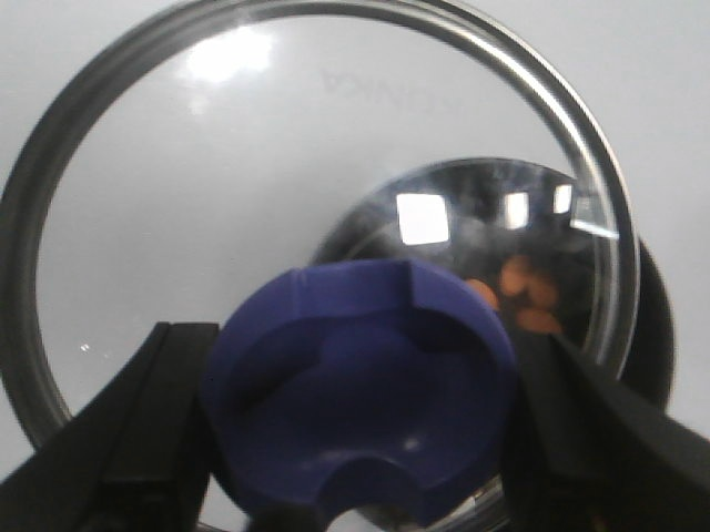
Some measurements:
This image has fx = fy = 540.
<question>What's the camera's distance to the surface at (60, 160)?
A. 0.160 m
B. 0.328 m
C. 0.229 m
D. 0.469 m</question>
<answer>A</answer>
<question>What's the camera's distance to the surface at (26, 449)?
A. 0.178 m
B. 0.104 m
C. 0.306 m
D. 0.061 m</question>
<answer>C</answer>
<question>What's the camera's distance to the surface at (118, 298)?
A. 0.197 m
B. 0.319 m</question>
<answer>B</answer>
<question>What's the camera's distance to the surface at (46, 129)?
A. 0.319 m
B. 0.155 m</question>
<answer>B</answer>
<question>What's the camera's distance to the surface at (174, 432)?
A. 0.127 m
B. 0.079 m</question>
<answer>B</answer>
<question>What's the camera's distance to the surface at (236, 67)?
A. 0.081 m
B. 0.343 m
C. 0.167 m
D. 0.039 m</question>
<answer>B</answer>
